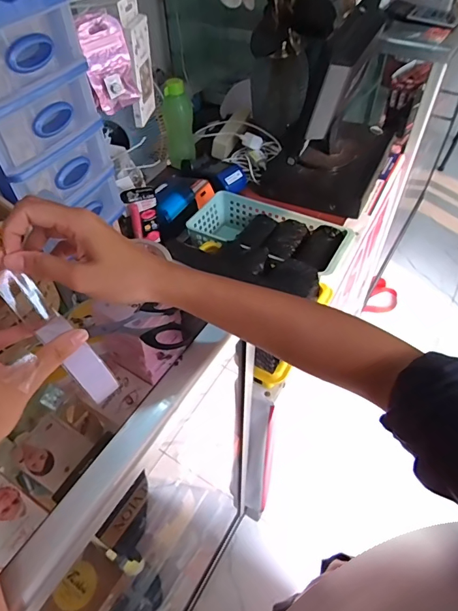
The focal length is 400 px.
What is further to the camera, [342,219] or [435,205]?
[435,205]

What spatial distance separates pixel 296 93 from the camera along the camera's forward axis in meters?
1.005

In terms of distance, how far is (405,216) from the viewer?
1.841 metres

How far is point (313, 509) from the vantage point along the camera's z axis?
1.194 metres

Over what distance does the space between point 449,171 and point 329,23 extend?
5.841 feet

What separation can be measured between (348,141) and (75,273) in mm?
848

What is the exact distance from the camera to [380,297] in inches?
68.30

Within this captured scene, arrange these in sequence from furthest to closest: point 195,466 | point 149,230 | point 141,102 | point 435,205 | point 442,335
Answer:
1. point 435,205
2. point 442,335
3. point 195,466
4. point 149,230
5. point 141,102

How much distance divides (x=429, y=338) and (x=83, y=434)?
1523 millimetres

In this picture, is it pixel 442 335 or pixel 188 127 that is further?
pixel 442 335

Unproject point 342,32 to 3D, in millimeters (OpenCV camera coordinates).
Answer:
(189, -452, 670)

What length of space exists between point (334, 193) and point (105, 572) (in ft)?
2.635

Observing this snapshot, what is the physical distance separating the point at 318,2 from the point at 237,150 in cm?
35.4

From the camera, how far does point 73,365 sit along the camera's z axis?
306 millimetres

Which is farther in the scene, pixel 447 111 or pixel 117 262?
pixel 447 111

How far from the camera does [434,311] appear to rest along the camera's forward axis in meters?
1.693

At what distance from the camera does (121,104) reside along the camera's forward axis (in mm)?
516

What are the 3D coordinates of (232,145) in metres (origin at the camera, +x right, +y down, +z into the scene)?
(0.009, -0.412, 1.039)

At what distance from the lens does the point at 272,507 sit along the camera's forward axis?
1239 millimetres

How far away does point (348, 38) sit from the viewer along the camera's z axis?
68.6 centimetres

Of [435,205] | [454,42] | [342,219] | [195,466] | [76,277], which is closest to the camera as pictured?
[76,277]

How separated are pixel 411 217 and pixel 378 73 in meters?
0.646

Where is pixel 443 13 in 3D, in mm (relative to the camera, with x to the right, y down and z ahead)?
(541, -735, 1017)
